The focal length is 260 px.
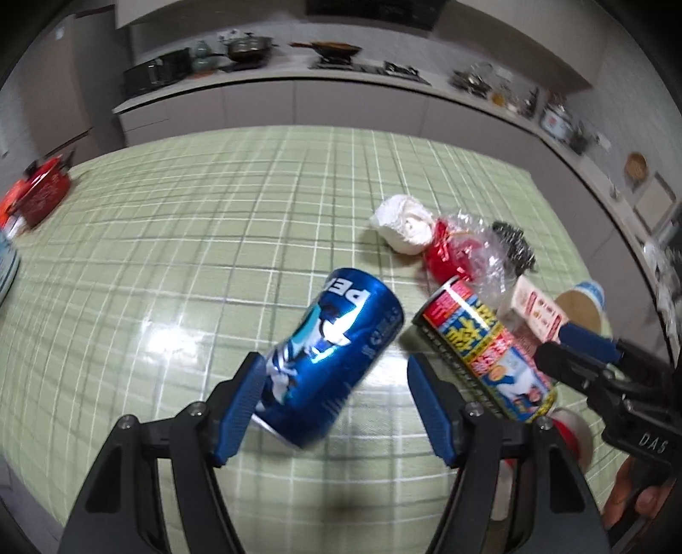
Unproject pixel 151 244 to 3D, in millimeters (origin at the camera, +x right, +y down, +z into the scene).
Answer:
(-205, -52, 242)

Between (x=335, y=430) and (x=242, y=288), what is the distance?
0.458ft

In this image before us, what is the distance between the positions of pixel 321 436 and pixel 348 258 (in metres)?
0.16

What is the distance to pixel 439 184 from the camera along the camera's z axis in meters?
0.34

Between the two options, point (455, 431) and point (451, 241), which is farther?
point (451, 241)

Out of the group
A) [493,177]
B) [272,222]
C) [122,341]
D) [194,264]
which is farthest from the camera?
[493,177]

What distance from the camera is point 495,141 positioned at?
1.30 meters

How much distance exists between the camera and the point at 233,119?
1285mm

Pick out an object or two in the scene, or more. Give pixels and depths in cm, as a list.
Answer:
- blue soda can (328, 358): 13.0 cm

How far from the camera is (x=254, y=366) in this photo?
10.3cm

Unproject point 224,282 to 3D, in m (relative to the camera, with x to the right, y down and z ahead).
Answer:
(-0.097, -0.008, 0.222)

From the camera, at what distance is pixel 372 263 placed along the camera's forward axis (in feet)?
0.80

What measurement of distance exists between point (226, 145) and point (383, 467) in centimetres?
47.9

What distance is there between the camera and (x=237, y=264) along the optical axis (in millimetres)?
233

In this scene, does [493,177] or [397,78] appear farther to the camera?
[397,78]

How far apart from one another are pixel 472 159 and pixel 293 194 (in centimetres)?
37.0

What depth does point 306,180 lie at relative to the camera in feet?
1.03

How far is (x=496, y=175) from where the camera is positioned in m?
0.39
